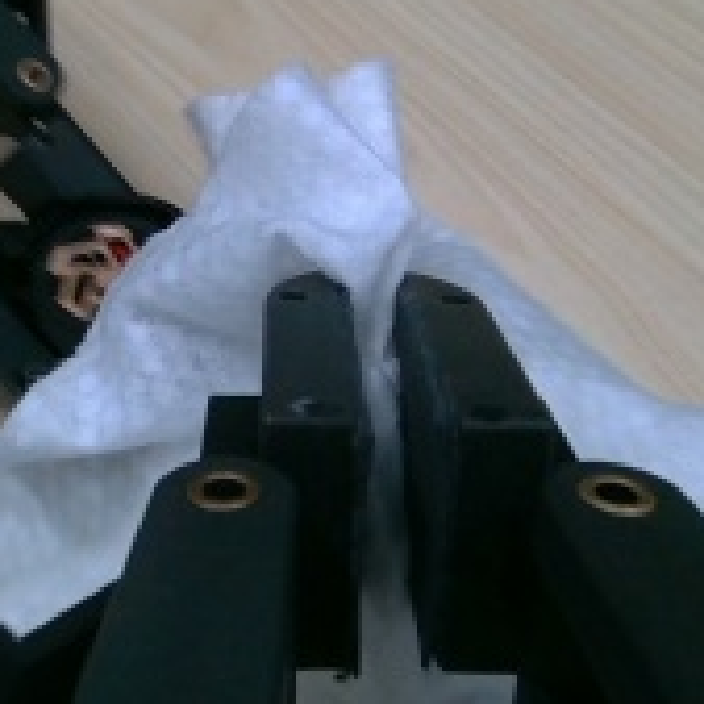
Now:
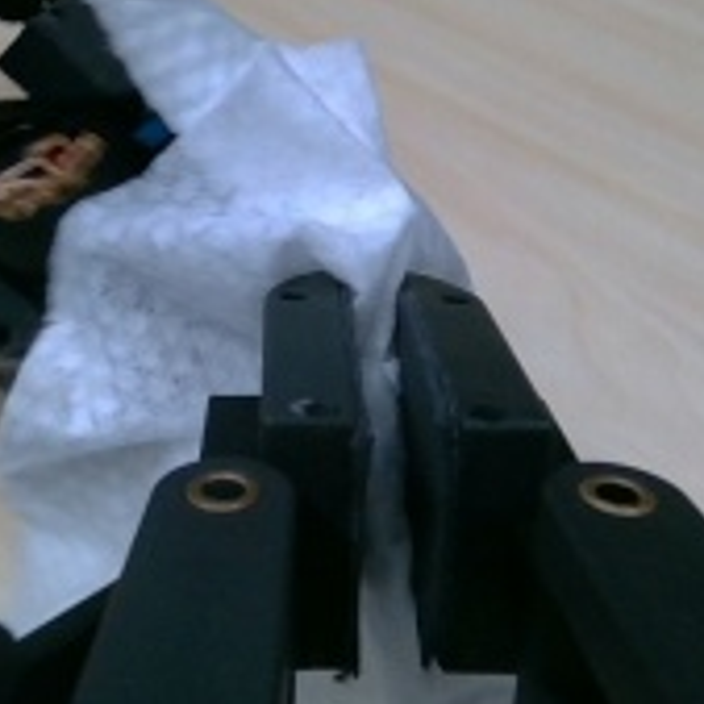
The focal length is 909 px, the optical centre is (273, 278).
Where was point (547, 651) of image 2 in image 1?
on the gripper
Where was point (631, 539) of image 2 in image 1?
on the gripper
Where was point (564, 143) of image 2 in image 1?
out of view
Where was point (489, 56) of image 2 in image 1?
out of view
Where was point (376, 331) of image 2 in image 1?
moved
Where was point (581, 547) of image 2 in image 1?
on the gripper
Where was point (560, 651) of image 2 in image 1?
on the gripper
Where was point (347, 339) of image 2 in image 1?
on the gripper
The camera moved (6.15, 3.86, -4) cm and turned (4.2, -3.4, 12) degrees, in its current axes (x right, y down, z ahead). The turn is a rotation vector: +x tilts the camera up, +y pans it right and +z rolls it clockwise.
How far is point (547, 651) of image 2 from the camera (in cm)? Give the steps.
In image 1: it moves with the camera, so can't triangulate
Depth by eye ≈ 6.8 cm
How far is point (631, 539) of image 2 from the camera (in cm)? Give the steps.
In image 1: it moves with the camera, so can't triangulate
Depth by eye ≈ 6.2 cm
